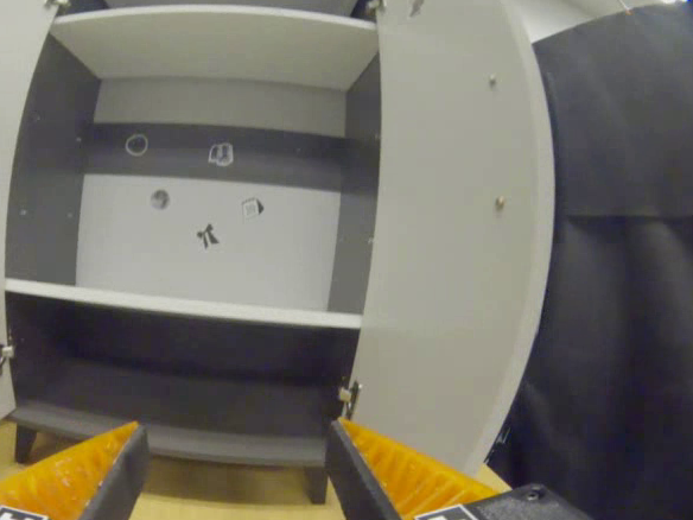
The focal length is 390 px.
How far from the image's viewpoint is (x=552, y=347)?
3.369 feet

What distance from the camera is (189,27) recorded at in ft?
1.413

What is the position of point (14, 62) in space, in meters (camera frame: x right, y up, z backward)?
(-0.377, 0.304, -0.274)

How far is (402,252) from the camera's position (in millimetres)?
361

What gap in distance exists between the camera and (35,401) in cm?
35.4

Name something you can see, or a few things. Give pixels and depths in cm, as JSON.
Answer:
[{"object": "shoe cabinet", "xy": [191, 302], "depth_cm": 38.4}]

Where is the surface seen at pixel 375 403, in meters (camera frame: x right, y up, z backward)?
(0.037, -0.159, -0.358)

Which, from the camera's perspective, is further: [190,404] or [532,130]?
[190,404]

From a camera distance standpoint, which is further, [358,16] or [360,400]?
[358,16]

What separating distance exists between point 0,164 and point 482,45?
515mm

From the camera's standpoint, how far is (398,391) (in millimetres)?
320

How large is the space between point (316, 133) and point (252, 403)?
1.780 feet

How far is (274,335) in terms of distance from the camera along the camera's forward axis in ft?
2.133

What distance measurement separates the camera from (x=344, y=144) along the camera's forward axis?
69.0 centimetres

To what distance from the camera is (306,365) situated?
670 millimetres

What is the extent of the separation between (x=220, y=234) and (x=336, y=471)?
58.6 cm

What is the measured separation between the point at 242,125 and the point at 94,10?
1.300 ft
